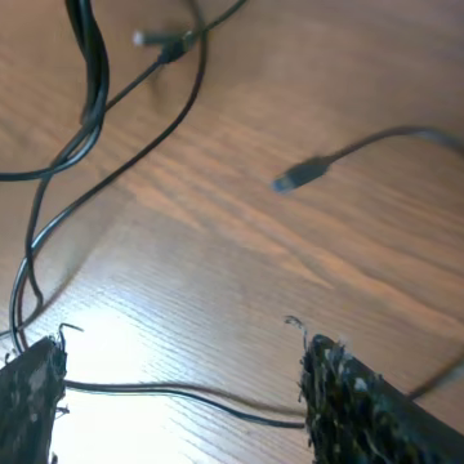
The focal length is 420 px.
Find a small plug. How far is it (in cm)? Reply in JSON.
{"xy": [308, 169], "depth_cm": 32.5}
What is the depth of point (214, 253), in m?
0.335
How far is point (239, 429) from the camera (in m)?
0.327
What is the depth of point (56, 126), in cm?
36.1
